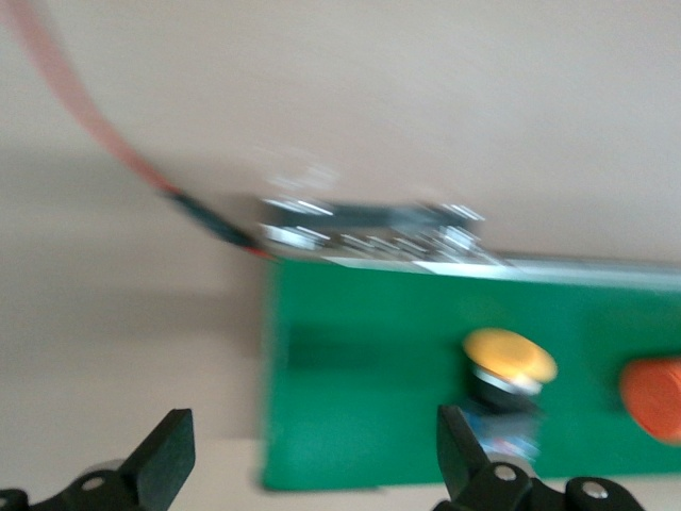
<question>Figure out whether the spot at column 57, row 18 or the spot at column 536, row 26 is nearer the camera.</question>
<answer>the spot at column 57, row 18</answer>
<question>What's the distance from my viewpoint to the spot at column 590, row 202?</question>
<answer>roughly 29.6cm</answer>
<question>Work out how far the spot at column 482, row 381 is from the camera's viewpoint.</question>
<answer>roughly 23.9cm</answer>
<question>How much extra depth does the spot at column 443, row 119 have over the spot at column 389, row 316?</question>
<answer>roughly 3.8cm</answer>
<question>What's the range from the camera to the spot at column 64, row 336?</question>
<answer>roughly 27.1cm</answer>
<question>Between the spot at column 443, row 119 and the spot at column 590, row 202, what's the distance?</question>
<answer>roughly 12.9cm</answer>
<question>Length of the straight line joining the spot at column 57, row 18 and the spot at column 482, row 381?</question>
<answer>roughly 30.5cm</answer>
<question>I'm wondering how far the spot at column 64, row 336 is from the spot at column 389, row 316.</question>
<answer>roughly 21.6cm</answer>
